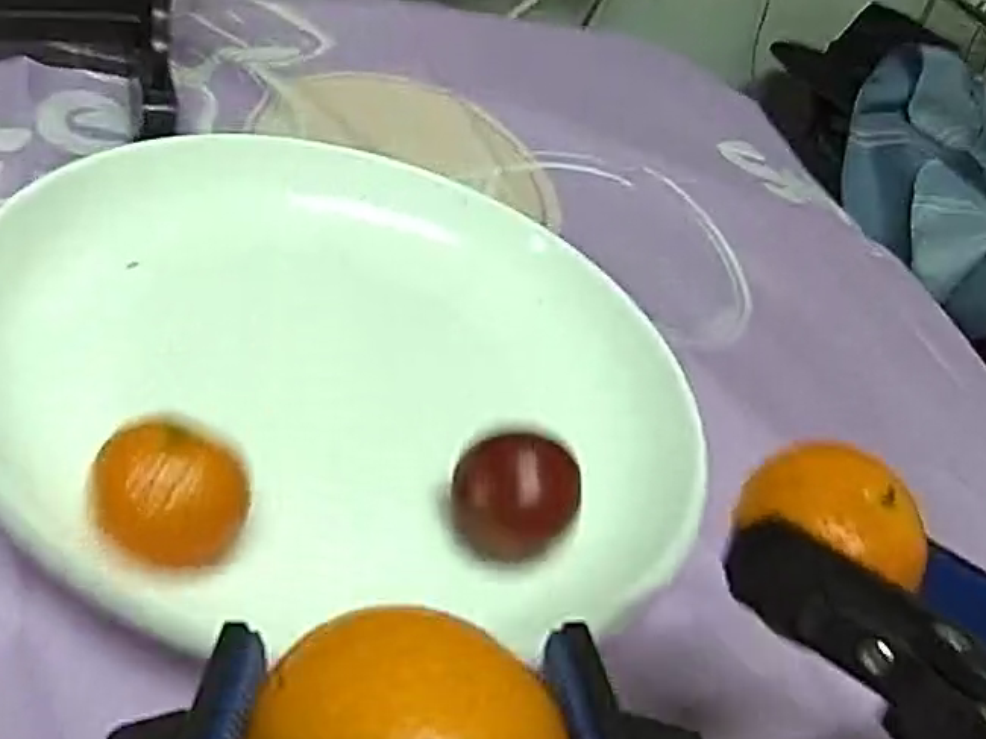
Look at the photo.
If I tell you to grab whichever is farther right in the image, which do you take, the dark red fruit at (x=516, y=493) or the small mandarin at (x=170, y=493)?
Answer:
the dark red fruit
In pixel coordinates, is x of the dark red fruit at (x=516, y=493) minus x of the small mandarin at (x=170, y=493) positive or negative?
Answer:
positive
